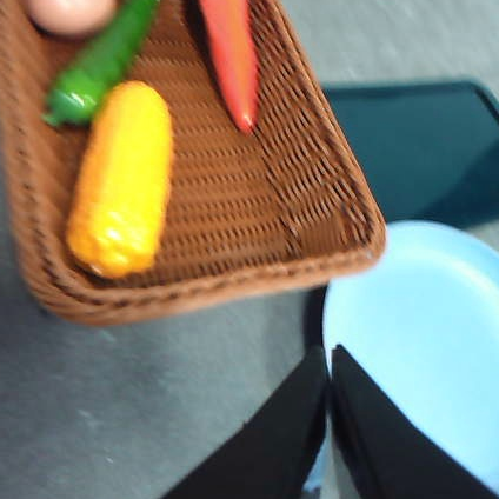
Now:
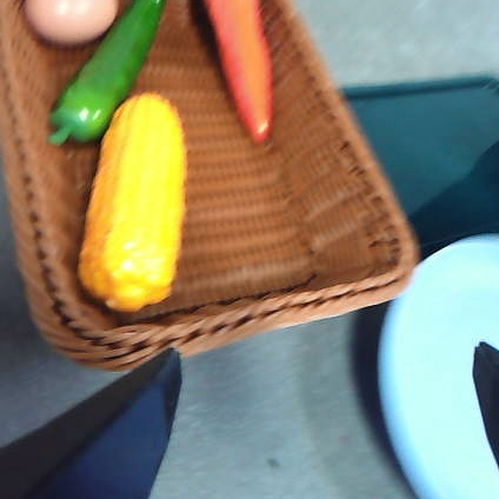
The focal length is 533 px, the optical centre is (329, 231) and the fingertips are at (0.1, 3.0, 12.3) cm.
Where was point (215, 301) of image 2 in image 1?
[197, 273]
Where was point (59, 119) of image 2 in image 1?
[54, 101]
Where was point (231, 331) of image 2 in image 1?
[207, 293]
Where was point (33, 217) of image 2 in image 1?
[27, 186]
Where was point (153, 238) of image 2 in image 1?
[137, 211]
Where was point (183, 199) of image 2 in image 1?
[168, 179]
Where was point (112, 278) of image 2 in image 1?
[97, 244]
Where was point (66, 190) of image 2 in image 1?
[57, 167]
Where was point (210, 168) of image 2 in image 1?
[197, 155]
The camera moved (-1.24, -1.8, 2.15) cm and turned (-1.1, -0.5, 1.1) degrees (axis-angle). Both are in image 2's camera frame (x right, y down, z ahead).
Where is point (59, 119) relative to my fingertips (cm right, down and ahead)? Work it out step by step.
Match in image 1: (54, 101)
Lens distortion: small
Corrected for the turn = (54, 101) rotated by (1.1, 0.5, -1.1) degrees = (56, 96)
Shift in y = 96 − 119 = -23 px
Pixels from centre = 96 − 231 = -135 px
Depth = (focal length × move down − pixels from centre × move ahead) / shift = (533 × (-1.8) − (-135) × 2.15) / (-23) = (-959.4 − (-290.25)) / (-23) = -669.15 / (-23) = 29.1 cm
Right of the camera = (x − centre x) × depth / focal length = (59 − 329) × 29.1 / 533 = -14.7 cm
Down from the camera = (y − centre y) × depth / focal length = (119 − 231) × 29.1 / 533 = -6.1 cm
From the fingertips = (right, down, depth) − fingertips = (-14.7, -6.1, 29.1) − (0.1, 3.0, 12.3) = (-14.8, -9.1, 16.8) cm
Would the fingertips close on that exact spot? no
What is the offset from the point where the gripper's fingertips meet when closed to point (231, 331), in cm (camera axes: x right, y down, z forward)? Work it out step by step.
Match in image 1: (207, 293)
Lens distortion: small
Corrected for the turn = (207, 293) rotated by (1.1, 0.5, -1.1) degrees = (213, 285)
Shift in y = 285 − 331 = -46 px
Pixels from centre = 285 − 231 = 54 px
Depth = (focal length × move down − pixels from centre × move ahead) / shift = (533 × (-1.8) − 54 × 2.15) / (-46) = (-959.4 − 116.1) / (-46) = -1075.5 / (-46) = 23.4 cm
Right of the camera = (x − centre x) × depth / focal length = (231 − 329) × 23.4 / 533 = -4.3 cm
Down from the camera = (y − centre y) × depth / focal length = (331 − 231) × 23.4 / 533 = 4.4 cm
From the fingertips = (right, down, depth) − fingertips = (-4.3, 4.4, 23.4) − (0.1, 3.0, 12.3) = (-4.4, 1.4, 11.1) cm
Would the fingertips close on that exact spot? no
